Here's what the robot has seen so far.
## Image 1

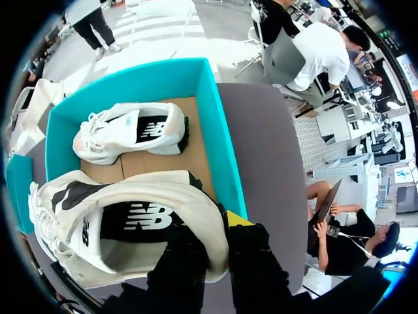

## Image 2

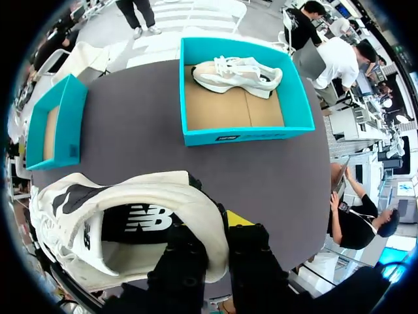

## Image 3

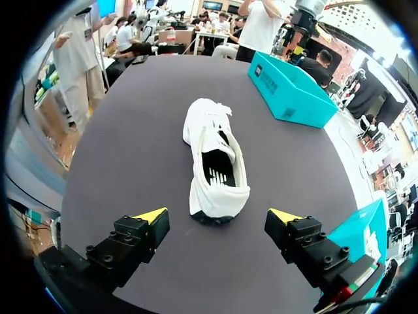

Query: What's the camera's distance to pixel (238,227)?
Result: about 23.8 cm
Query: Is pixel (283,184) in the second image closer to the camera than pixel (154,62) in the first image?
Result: no
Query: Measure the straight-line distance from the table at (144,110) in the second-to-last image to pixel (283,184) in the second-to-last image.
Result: about 53.1 cm
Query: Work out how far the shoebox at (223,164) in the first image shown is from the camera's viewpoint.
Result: about 22.9 cm
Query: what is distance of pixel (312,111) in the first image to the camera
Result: about 136.5 cm
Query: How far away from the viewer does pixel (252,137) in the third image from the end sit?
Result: about 36.8 cm
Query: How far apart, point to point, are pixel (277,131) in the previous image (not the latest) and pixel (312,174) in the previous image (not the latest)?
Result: about 33.8 cm
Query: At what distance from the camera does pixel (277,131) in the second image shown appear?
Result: about 32.5 cm
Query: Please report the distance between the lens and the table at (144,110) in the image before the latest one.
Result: about 36.3 cm
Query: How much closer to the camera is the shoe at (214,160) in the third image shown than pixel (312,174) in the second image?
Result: 24.3 cm
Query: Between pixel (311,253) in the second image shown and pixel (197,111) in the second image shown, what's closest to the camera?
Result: pixel (197,111) in the second image shown
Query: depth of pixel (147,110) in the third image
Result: about 34.6 cm
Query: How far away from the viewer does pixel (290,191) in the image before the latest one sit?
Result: about 46.4 cm
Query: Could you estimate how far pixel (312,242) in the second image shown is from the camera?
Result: about 49.6 cm
